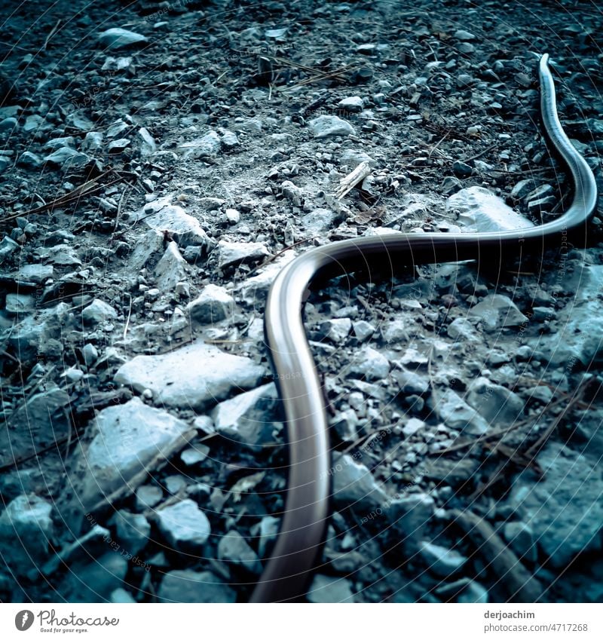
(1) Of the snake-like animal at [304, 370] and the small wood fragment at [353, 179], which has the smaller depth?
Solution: The snake-like animal.
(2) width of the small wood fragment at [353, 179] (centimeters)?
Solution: 0.6 centimeters.
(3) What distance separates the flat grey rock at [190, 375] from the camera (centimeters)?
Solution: 22.7 centimeters.
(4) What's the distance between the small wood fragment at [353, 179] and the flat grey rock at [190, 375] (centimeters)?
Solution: 11.5 centimeters.
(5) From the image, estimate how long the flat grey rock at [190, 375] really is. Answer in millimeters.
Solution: 48 millimeters.
